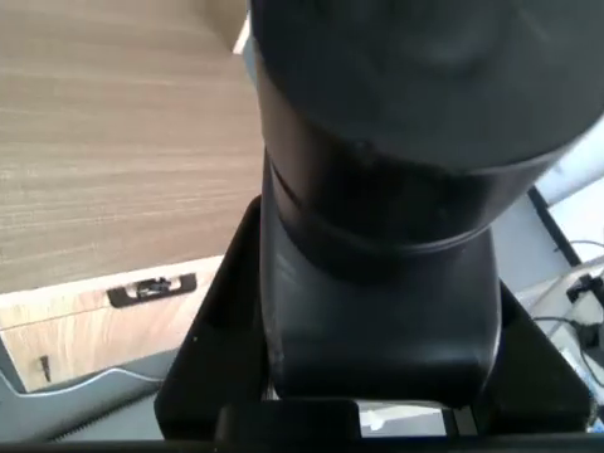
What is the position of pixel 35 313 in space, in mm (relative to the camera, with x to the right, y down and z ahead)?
(-298, 98, 458)

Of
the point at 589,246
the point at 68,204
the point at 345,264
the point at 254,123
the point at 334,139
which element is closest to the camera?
the point at 334,139

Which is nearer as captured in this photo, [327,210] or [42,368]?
[327,210]

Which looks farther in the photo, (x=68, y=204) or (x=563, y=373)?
(x=68, y=204)

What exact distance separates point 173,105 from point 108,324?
12.98 inches

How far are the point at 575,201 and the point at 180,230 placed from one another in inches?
109.72

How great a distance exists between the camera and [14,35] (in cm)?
49.3

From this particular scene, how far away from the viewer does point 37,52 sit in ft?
1.630

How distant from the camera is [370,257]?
0.060 metres

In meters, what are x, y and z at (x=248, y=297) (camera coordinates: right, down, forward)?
(-0.012, 0.015, 0.089)

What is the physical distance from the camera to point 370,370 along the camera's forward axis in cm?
6.8

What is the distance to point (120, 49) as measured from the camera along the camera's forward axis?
1.835ft

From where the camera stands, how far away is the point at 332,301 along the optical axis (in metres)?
0.070

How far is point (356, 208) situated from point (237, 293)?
4.8 centimetres

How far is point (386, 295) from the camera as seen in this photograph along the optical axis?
7.0cm

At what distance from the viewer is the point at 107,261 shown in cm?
41.2

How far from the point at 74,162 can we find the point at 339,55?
1.571 ft

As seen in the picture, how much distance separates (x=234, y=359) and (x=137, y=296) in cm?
46.1

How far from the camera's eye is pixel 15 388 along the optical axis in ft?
3.042

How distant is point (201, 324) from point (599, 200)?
299.5 cm

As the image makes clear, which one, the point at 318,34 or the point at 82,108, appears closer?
the point at 318,34

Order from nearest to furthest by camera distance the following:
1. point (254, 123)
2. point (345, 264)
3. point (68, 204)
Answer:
point (345, 264), point (68, 204), point (254, 123)

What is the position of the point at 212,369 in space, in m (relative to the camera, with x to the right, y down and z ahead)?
(-0.017, 0.027, 0.077)
